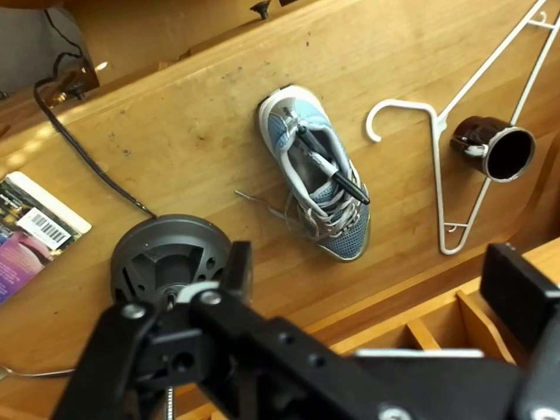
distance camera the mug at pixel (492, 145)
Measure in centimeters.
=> It's roughly 53.9cm from the lens.
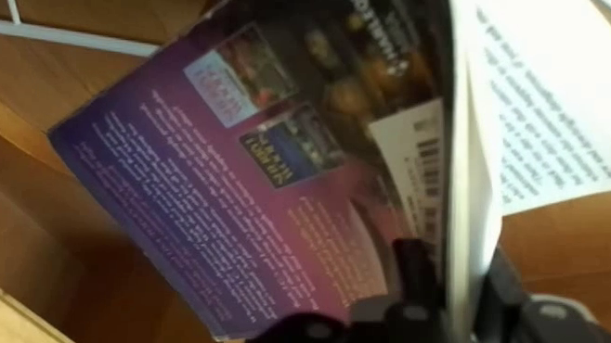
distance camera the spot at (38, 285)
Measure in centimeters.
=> It's roughly 43.7cm from the lens.
